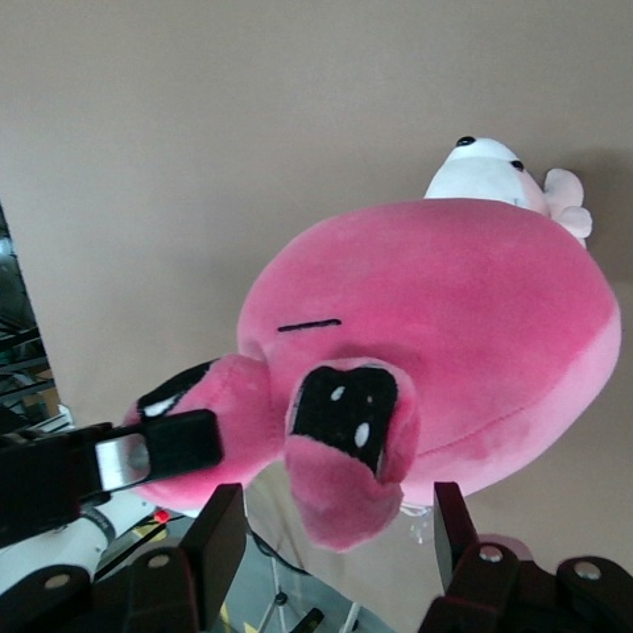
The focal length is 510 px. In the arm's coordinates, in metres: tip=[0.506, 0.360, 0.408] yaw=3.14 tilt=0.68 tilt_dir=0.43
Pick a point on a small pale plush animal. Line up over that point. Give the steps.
Small pale plush animal: pixel (483, 170)
Going straight down, the gripper lands at: (615, 245)
Gap right in the picture ≈ -0.071 m
Gap up in the picture ≈ 0.077 m
Picture right, in the arm's axes = (cos(yaw), sin(yaw)) = (cos(3.14), sin(3.14)) = (-1.000, 0.002)
Picture up, in the arm's axes = (-sin(yaw), cos(yaw)) = (-0.002, -1.000)
Move = gap right × picture right + gap up × picture up = -0.071 × (-1.000, 0.002) + 0.077 × (-0.002, -1.000) = (0.071, -0.077) m
Goal = tip + move = (0.506, 0.360) + (0.071, -0.077) = (0.577, 0.283) m
Distance to move = √(0.071² + (-0.077)²) = 0.105 m
Lined up before the move (within 0.02 m)? 0.105 ≥ 0.02, so no
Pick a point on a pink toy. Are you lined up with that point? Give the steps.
Pink toy: pixel (427, 339)
Going straight down, the gripper lands at: (615, 245)
Gap right in the picture ≈ 0.004 m
Gap up in the picture ≈ 0.041 m (measured in the arm's xy plane; from this camera angle, the point appears below the landing spot)
Picture right, in the arm's axes = (cos(yaw), sin(yaw)) = (cos(3.14), sin(3.14)) = (-1.000, 0.002)
Picture up, in the arm's axes = (-sin(yaw), cos(yaw)) = (-0.002, -1.000)
Move = gap right × picture right + gap up × picture up = 0.004 × (-1.000, 0.002) + 0.041 × (-0.002, -1.000) = (-0.004, -0.041) m
Goal = tip + move = (0.506, 0.360) + (-0.004, -0.041) = (0.502, 0.319) m
Distance to move = √((-0.004)² + (-0.041)²) = 0.041 m
Lined up (within 0.02 m)? 0.041 ≥ 0.02, so no
